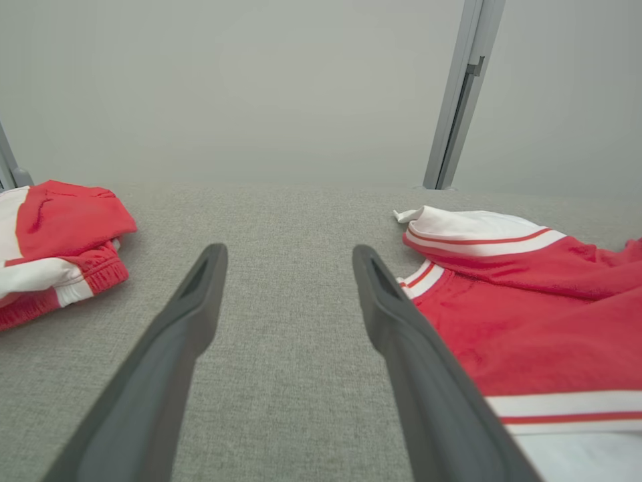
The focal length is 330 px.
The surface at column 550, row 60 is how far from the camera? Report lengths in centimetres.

I'd say 59.7 cm.

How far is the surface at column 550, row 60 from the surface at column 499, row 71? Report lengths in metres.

About 0.089 m.

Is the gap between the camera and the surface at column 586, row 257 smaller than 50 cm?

yes

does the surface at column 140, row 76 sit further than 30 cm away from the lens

yes

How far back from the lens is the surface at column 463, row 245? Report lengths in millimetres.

The surface at column 463, row 245 sits about 256 mm away.

